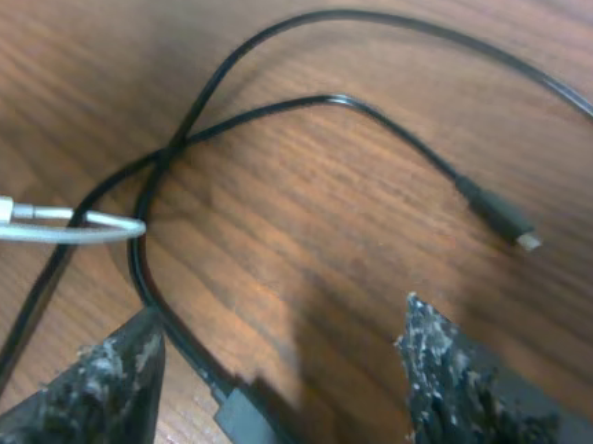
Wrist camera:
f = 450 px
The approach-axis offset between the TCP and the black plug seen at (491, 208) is 75 mm.
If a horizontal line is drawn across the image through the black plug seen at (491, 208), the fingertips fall below it.
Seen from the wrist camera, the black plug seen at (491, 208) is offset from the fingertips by 79 mm to the right.
